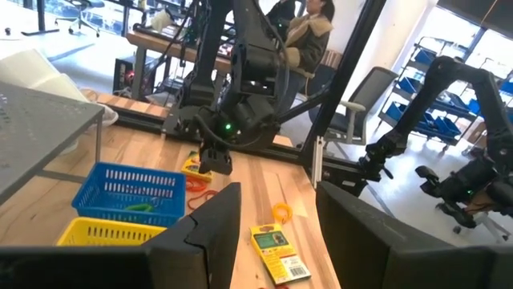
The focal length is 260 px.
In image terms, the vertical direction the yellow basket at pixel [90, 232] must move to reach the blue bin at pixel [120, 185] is up.
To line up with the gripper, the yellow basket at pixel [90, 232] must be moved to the right in this image.
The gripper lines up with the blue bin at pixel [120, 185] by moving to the left.
